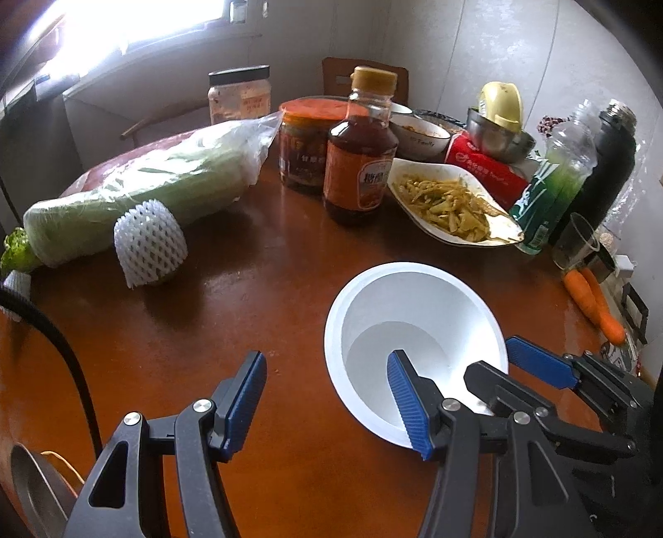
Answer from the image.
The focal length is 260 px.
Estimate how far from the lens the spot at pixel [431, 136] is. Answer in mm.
Roughly 319 mm
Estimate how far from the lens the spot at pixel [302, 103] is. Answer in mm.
Roughly 236 mm
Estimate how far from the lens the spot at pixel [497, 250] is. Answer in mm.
Roughly 259 mm
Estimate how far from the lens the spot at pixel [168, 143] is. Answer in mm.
Roughly 372 mm
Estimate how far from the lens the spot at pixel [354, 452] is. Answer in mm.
Roughly 133 mm
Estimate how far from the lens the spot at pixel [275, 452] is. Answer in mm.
Roughly 129 mm
